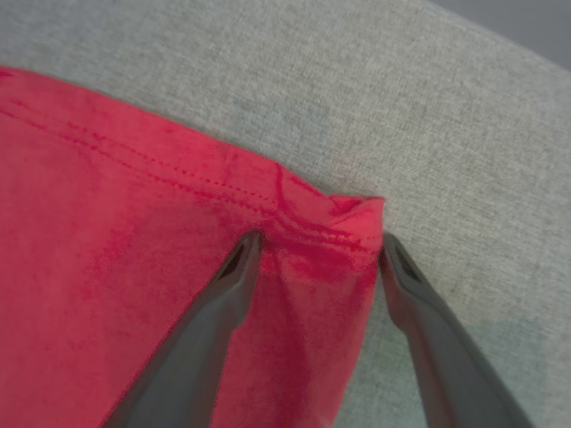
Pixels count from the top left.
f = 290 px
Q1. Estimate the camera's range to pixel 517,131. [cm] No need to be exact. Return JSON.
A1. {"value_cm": 9}

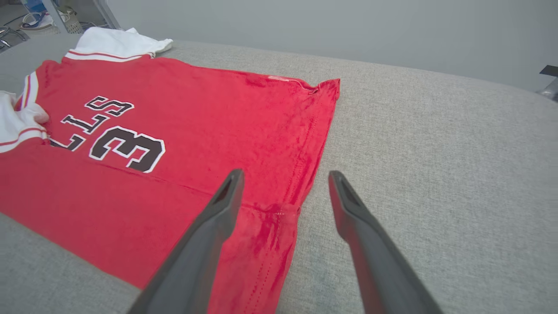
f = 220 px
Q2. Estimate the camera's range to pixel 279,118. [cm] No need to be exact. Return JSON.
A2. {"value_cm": 23}

